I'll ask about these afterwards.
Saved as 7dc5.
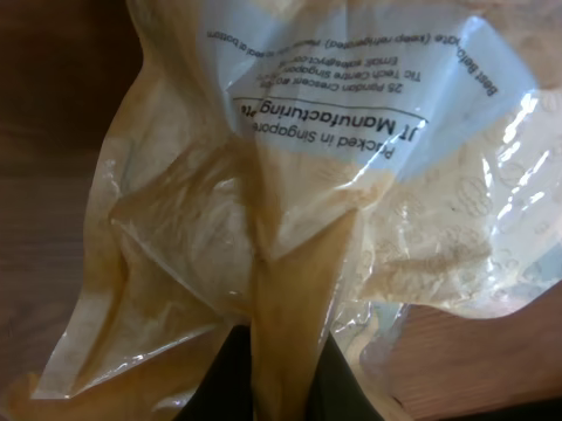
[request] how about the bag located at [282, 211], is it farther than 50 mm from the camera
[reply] yes
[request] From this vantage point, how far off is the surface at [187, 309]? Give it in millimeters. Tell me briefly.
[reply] Close to 93 mm.
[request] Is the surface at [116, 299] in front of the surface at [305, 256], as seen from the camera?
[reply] no
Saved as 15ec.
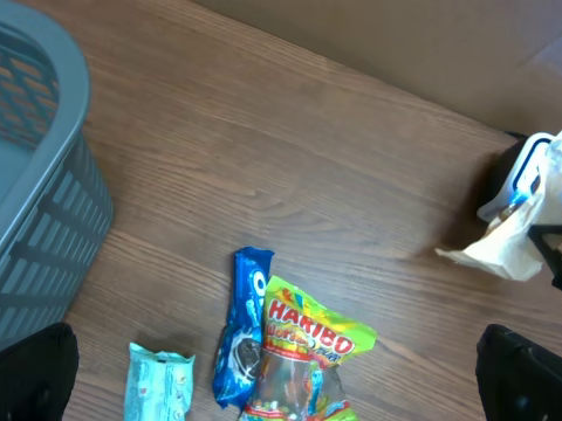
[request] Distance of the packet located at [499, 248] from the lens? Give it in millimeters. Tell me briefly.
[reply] Somewhere near 447 mm.
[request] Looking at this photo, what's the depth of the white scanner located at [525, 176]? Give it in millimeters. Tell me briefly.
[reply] 512 mm from the camera.
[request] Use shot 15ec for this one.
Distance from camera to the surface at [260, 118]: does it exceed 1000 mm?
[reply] no
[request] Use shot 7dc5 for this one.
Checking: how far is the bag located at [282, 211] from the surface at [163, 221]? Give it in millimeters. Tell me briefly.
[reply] Around 32 mm.
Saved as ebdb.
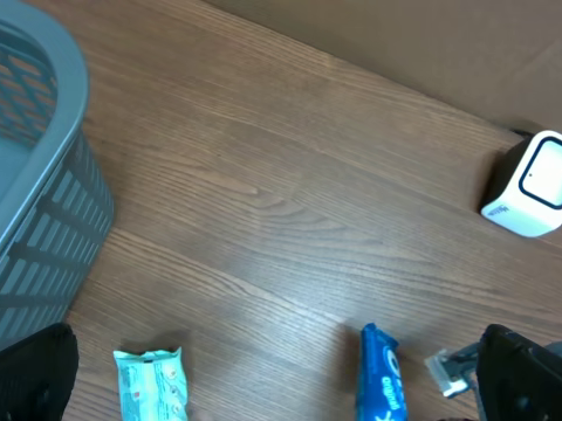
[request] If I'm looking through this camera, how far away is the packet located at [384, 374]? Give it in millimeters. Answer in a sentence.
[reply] It's 394 mm away.
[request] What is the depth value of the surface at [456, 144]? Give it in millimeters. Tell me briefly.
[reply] About 590 mm from the camera.
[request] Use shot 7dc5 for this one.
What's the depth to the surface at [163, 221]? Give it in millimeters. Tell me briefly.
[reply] Roughly 85 mm.
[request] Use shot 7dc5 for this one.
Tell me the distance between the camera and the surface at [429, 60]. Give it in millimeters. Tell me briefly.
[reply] 73 mm, roughly.
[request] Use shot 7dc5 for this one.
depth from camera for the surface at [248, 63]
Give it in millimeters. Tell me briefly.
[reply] Maybe 80 mm.
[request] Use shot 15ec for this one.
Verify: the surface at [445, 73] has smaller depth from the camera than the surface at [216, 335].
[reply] no
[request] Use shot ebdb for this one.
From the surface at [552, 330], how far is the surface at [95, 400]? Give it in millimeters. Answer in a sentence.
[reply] They're about 596 mm apart.
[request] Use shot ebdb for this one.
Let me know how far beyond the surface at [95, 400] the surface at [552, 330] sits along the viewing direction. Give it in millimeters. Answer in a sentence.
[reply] It's 106 mm deeper.
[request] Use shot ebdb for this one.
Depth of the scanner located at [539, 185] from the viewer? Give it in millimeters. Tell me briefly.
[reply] Approximately 508 mm.
